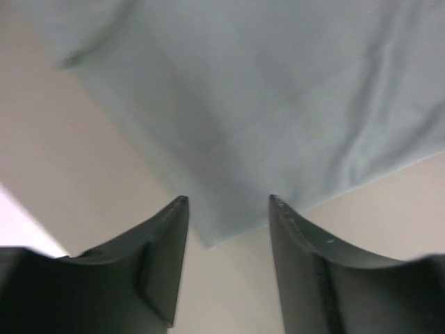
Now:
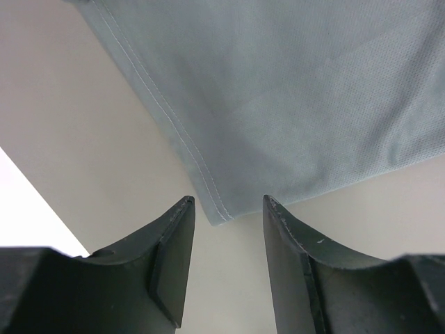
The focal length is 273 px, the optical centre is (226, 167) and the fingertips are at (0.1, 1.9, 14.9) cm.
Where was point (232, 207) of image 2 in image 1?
[220, 232]
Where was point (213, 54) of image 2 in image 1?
[193, 100]
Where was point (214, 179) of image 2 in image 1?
[202, 207]
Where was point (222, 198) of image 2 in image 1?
[211, 225]
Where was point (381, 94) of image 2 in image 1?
[335, 126]
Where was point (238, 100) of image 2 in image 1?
[219, 137]
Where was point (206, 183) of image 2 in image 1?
[195, 211]
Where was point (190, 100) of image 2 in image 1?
[175, 140]
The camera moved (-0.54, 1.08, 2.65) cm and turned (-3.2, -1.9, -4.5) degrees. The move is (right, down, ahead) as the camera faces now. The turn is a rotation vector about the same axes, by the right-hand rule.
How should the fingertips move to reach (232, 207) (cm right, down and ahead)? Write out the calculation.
Match in image 1: (220, 232)
Lens distortion: small
With the camera's turn undone = (220, 232) rotated by (3.2, 1.9, 4.5) degrees = (225, 216)
Shift in y = 216 − 207 = 9 px, too small to triangulate
Depth by eye ≈ 23.3 cm
Right of the camera = (x − centre x) × depth ÷ focal length = (232 − 226) × 23.3 ÷ 273 = 0.5 cm
Down from the camera = (y − centre y) × depth ÷ focal length = (207 − 167) × 23.3 ÷ 273 = 3.4 cm
From the fingertips = (right, down, depth) − fingertips = (0.5, 3.4, 23.3) − (0.1, 1.9, 14.9) = (0.4, 1.5, 8.4) cm
Would the fingertips close on that exact spot? no
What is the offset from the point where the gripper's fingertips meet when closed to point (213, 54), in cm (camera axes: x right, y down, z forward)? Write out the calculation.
Match in image 1: (193, 100)
Lens distortion: small
With the camera's turn undone = (193, 100) rotated by (3.2, 1.9, 4.5) degrees = (208, 82)
Shift in y = 82 − 54 = 28 px
Pixels from centre = 82 − 167 = -85 px
Depth = (focal length × move down − pixels from centre × move ahead) ÷ shift = (273 × 1.08 − (-85) × 2.65) ÷ 28 = (294.84 − (-225.25)) ÷ 28 = 520.09 ÷ 28 = 18.6 cm
Right of the camera = (x − centre x) × depth ÷ focal length = (213 − 226) × 18.6 ÷ 273 = -0.9 cm
Down from the camera = (y − centre y) × depth ÷ focal length = (54 − 167) × 18.6 ÷ 273 = -7.7 cm
From the fingertips = (right, down, depth) − fingertips = (-0.9, -7.7, 18.6) − (0.1, 1.9, 14.9) = (-1.0, -9.6, 3.7) cm
Would the fingertips close on that exact spot? no
